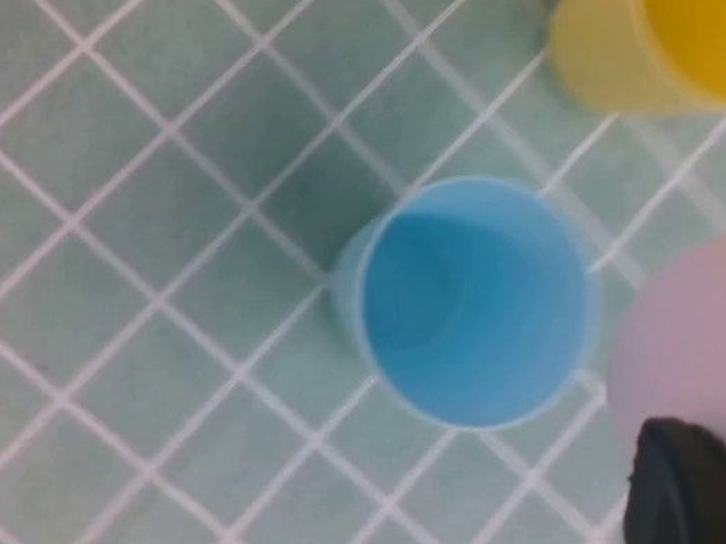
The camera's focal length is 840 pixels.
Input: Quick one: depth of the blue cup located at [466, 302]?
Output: 31.9 centimeters
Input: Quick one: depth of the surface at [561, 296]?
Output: 27.9 centimeters
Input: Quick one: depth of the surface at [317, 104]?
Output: 31.0 centimeters
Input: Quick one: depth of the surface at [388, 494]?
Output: 31.3 centimeters
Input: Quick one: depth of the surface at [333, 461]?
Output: 30.7 centimeters
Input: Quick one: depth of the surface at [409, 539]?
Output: 31.7 centimeters
